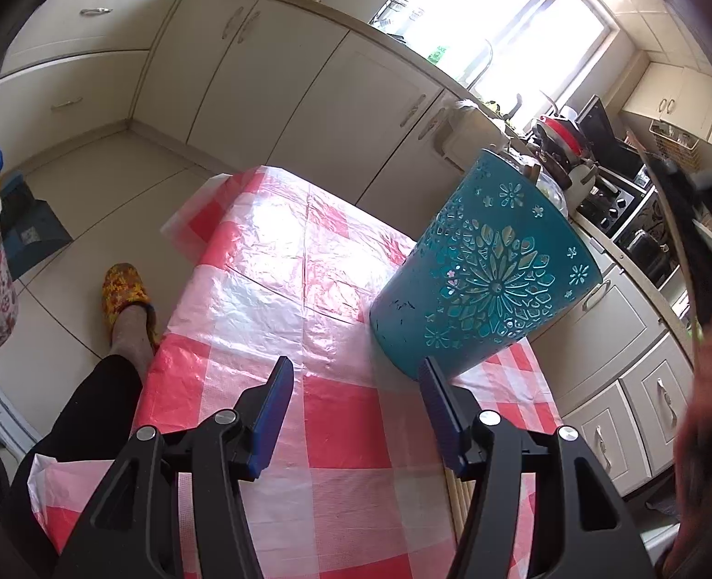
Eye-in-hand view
sensor-to-red-and-white checked tablecloth at (x=274, y=277) distance: 20 cm.
closer: the point at (x=186, y=172) or the point at (x=198, y=295): The point at (x=198, y=295).
the point at (x=213, y=302) distance to camera: 15 cm.
camera-to-point at (x=312, y=512) distance: 10 cm.
